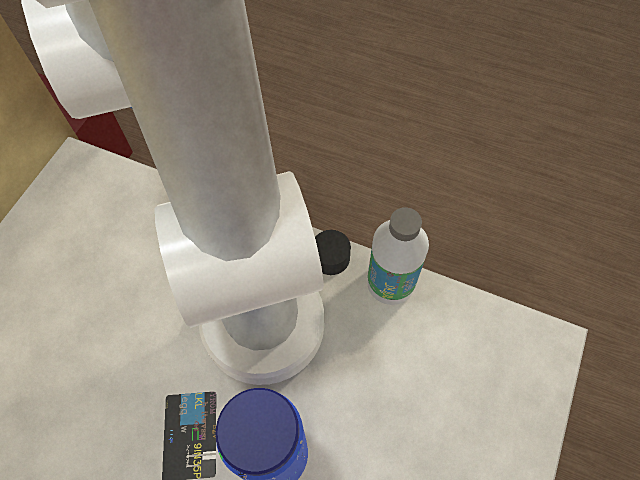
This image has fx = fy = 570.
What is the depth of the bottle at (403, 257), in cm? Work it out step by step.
Physical size ≈ 5.3 cm
Endpoints: (372, 247), (422, 264)
Apparent size = √((422 − 372)² + (264 − 247)²) = 53 px
Depth = focal length × physical size / apparent size = 570 × 5.3 / 53 = 57.0 cm
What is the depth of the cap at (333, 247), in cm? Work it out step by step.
Physical size ≈ 5.0 cm
Endpoints: (330, 230), (339, 272)
Apparent size = √((339 − 330)² + (272 − 230)²) = 43 px
Depth = focal length × physical size / apparent size = 570 × 5.0 / 43 = 66.3 cm
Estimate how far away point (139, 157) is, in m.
1.560
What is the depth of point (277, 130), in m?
1.597
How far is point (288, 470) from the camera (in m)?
0.466
